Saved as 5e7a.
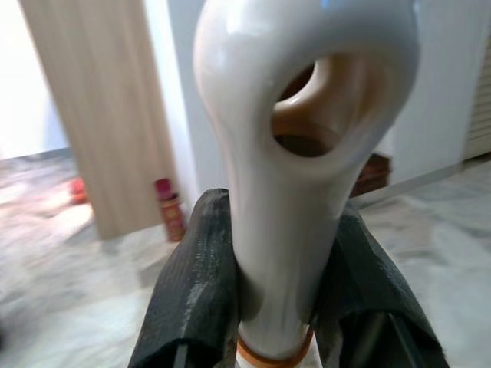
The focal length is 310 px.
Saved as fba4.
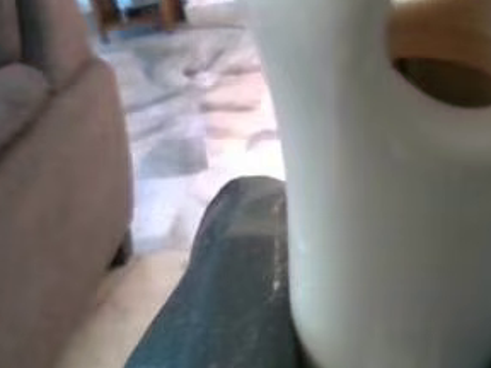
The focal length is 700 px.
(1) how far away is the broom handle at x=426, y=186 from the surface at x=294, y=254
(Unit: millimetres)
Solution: About 14 millimetres apart.
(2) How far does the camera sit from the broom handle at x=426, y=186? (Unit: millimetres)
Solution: Depth: 55 millimetres.
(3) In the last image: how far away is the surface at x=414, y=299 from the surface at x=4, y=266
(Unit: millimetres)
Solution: approx 974 millimetres
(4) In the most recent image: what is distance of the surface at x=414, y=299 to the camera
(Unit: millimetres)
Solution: Roughly 57 millimetres.
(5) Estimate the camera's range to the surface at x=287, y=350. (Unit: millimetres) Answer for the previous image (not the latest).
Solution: I'd estimate 80 millimetres.
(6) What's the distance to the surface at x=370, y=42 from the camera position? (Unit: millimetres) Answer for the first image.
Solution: The camera is 57 millimetres from the surface at x=370, y=42.
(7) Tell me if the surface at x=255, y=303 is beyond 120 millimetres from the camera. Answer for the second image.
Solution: Nope
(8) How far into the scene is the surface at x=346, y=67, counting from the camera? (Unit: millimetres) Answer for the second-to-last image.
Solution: About 64 millimetres from the camera.
